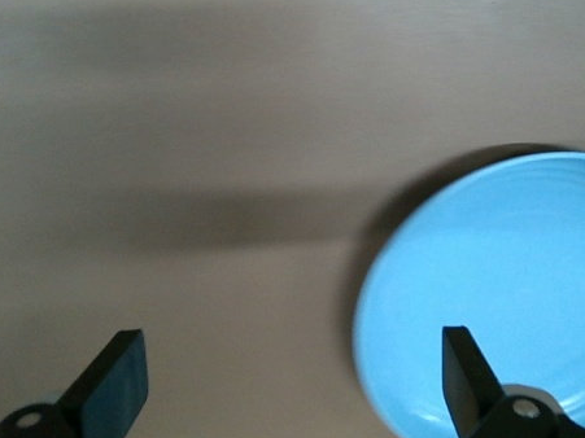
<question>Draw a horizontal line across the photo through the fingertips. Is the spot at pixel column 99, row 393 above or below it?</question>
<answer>The spot at pixel column 99, row 393 appears below the fingertips in the photo.</answer>
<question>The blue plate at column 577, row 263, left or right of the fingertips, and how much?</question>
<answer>I'd say 15.2 centimetres right.</answer>
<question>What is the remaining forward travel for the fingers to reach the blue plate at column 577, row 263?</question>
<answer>Approx. 11.4 centimetres.</answer>
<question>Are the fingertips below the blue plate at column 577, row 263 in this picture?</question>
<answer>Yes.</answer>
